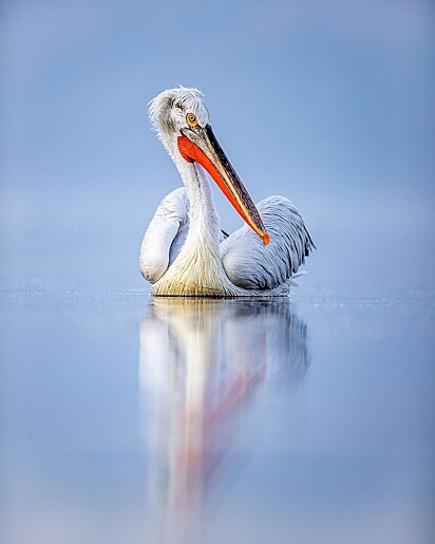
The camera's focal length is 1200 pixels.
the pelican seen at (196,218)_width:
40 centimetres
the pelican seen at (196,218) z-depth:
314 centimetres
